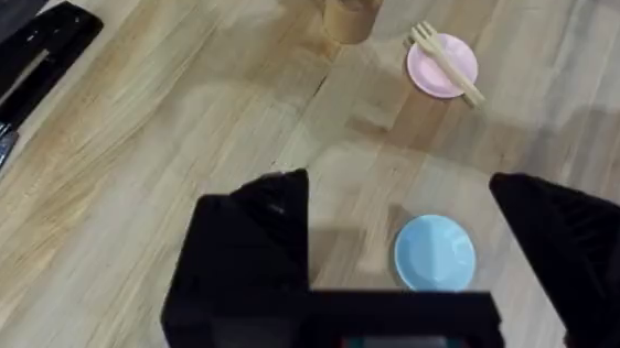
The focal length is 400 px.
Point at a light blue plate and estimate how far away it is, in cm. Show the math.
Location: (435, 250)
Endpoints: (394, 252), (474, 252)
Size in pixels = 474 - 394 = 80 px
True size ≈ 7.9 cm
Depth = focal length × true size / size in pixels = 400 × 7.9 / 80 = 39.5 cm
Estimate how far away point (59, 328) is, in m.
0.360
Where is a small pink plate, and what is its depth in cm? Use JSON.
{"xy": [427, 74], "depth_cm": 45.0}
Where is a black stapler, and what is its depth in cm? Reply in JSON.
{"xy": [12, 76], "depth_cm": 38.4}
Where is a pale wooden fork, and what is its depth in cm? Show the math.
Location: (425, 34)
Endpoints: (415, 25), (483, 102)
Size in pixels = √((483 - 415)² + (102 - 25)²) = 103 px
True size ≈ 11.5 cm
Depth = focal length × true size / size in pixels = 400 × 11.5 / 103 = 44.7 cm
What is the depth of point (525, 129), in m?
0.443
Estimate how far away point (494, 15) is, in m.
0.483
